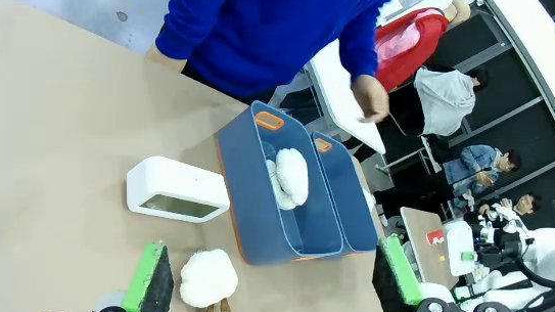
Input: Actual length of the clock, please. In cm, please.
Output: 13.8
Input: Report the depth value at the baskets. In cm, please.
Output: 57.7
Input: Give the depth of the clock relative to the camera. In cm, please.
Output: 42.7
